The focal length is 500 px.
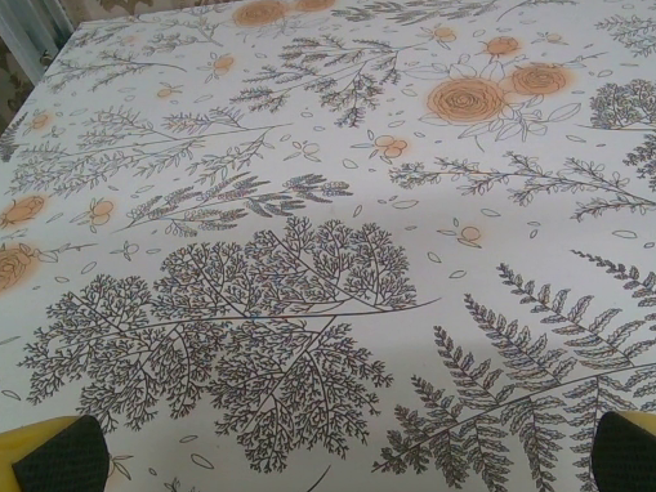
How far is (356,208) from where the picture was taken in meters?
0.224

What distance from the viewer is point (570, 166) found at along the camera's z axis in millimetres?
221

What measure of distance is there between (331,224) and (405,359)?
0.072 metres

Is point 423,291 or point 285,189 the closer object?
point 423,291

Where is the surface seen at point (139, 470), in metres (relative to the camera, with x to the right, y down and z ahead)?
(-0.061, 0.073, 0.163)

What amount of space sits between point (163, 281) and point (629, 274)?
0.604 ft

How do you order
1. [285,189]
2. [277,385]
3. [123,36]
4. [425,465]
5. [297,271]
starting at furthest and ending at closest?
[123,36] > [285,189] > [297,271] > [277,385] > [425,465]

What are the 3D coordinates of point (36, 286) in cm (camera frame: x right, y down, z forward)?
(-12.9, 1.8, 22.3)

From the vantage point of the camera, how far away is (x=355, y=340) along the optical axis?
0.595ft

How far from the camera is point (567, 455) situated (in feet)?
0.479

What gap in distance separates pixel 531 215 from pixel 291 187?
0.108 metres

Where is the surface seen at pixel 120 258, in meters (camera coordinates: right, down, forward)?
(-0.093, 0.006, 0.226)

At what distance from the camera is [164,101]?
12.04 inches

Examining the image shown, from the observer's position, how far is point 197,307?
0.202 metres

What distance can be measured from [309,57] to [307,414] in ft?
0.745

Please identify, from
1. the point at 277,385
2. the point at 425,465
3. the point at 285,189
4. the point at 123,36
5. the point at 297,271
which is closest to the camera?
the point at 425,465

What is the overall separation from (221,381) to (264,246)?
0.063 meters

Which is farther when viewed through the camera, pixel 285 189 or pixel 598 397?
pixel 285 189

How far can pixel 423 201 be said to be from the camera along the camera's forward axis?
0.724ft

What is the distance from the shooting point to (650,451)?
0.247 feet

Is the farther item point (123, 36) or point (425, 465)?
point (123, 36)

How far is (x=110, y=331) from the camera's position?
0.201 meters

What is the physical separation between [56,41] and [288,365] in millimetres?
393
